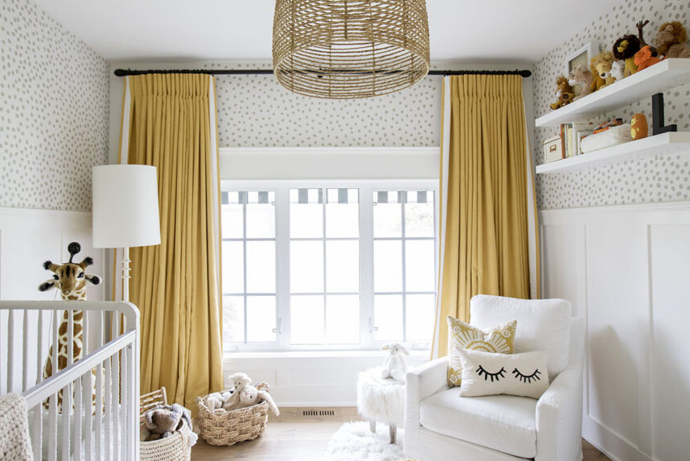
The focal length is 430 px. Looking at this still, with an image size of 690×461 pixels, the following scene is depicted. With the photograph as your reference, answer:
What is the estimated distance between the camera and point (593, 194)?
2547mm

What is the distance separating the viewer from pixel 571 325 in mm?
2389

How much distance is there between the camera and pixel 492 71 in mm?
3033

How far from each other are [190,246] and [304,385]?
4.15 ft

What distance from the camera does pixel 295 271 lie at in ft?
10.4

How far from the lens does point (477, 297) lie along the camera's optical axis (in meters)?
2.67

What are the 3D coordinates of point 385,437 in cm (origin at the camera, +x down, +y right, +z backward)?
(123, 24, -256)

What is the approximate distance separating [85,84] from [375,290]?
2.40 metres

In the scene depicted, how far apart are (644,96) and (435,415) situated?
6.09ft

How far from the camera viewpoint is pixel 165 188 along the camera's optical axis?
2841 millimetres

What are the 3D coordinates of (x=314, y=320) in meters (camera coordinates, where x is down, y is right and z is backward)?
(0.67, -0.23, -3.19)

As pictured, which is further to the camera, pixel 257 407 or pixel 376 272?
pixel 376 272

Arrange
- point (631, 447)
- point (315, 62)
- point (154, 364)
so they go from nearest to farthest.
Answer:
point (315, 62) < point (631, 447) < point (154, 364)

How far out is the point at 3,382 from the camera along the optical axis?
6.51 ft

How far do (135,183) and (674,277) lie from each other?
2.76 metres

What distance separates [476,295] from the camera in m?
2.83

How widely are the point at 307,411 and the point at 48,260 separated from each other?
1.88 metres

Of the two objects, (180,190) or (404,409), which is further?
(180,190)

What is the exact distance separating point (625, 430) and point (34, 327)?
3.11 m

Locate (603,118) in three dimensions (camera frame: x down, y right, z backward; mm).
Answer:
(-636, 1458, -2425)

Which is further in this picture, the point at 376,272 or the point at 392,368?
the point at 376,272

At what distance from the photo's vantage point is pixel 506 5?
2.29 m

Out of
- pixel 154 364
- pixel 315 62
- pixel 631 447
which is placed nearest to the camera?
pixel 315 62
